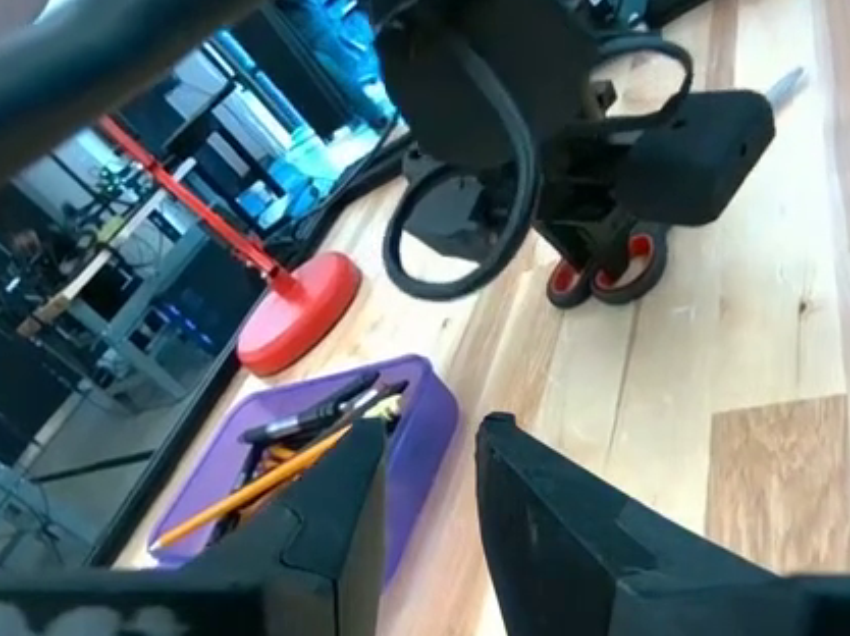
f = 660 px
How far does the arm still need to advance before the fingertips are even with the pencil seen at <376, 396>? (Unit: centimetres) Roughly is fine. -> Approximately 26 centimetres.
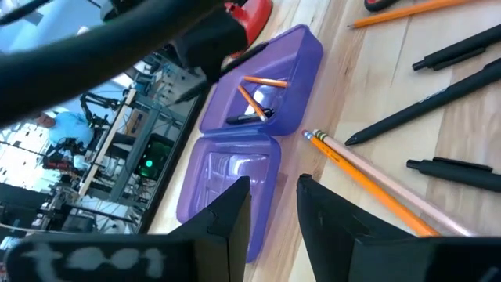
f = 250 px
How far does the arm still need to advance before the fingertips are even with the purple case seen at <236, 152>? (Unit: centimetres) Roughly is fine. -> Approximately 23 centimetres.
